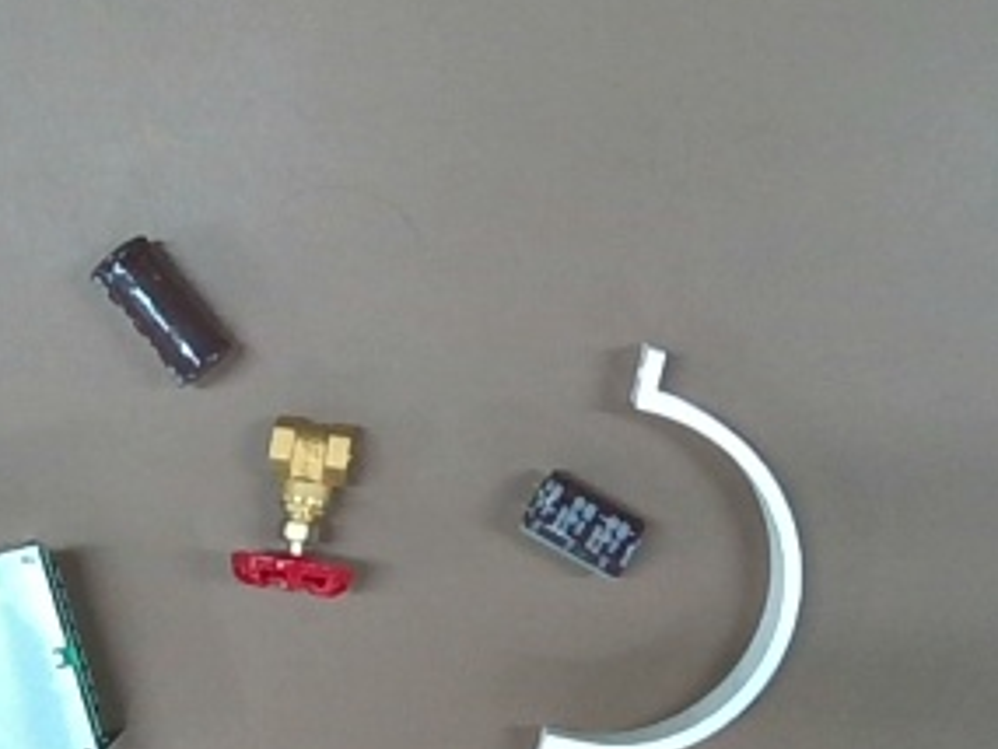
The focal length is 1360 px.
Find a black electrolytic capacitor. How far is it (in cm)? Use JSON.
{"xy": [141, 278], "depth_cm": 57.0}
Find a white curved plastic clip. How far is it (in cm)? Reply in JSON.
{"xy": [740, 687], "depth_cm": 58.3}
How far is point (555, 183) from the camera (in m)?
0.578
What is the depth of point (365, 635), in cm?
61.1
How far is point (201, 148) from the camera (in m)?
0.582
